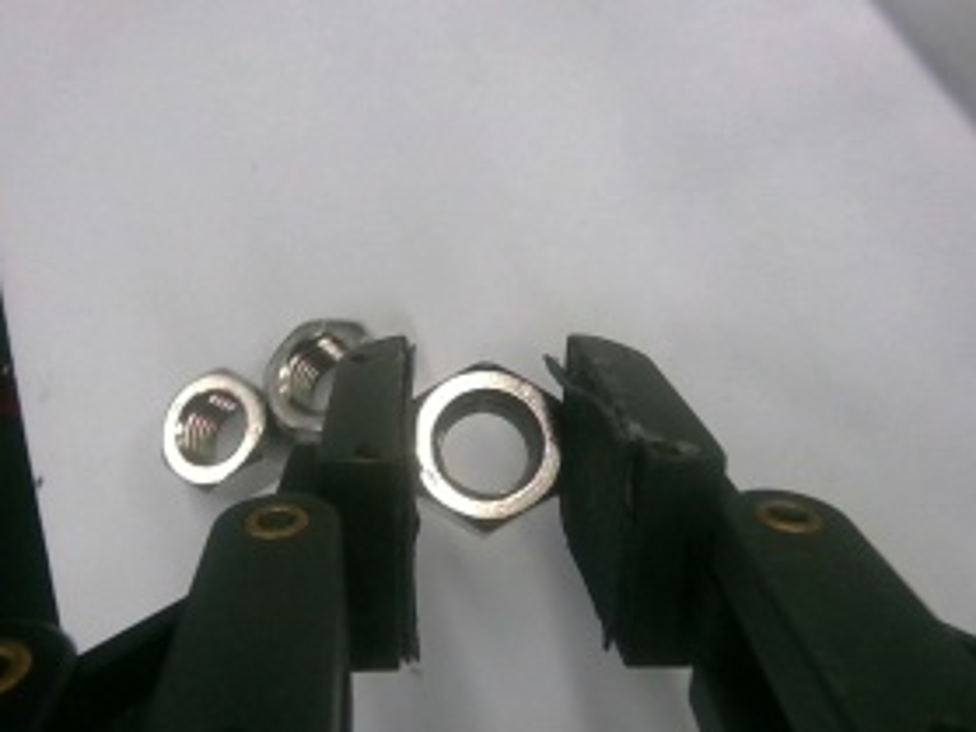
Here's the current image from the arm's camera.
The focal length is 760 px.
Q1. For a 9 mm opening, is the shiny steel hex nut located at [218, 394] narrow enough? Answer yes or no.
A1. no

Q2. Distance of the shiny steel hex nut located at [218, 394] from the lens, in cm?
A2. approx. 13.8 cm

